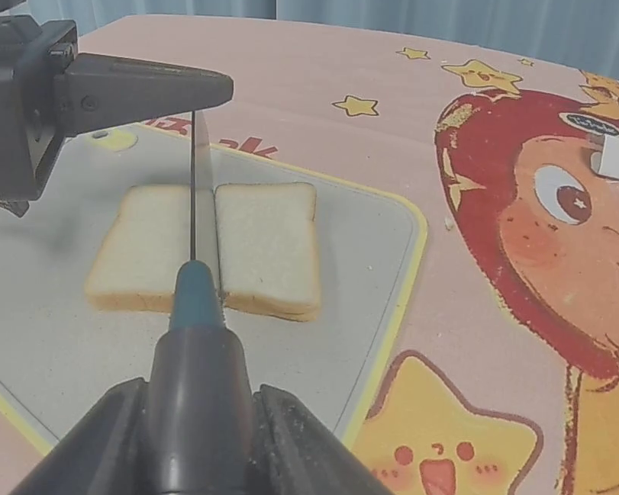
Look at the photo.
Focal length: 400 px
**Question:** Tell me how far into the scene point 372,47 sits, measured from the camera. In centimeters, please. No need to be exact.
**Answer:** I'd estimate 42 centimeters.

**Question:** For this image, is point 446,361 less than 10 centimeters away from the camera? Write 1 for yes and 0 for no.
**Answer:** 0

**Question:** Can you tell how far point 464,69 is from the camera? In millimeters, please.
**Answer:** 388 millimeters from the camera.

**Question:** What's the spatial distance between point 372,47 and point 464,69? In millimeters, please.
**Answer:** About 104 millimeters, straight-line.

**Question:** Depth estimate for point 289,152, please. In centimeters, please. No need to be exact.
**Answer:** About 26 centimeters.

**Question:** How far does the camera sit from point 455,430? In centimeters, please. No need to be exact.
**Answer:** The depth is 14 centimeters.

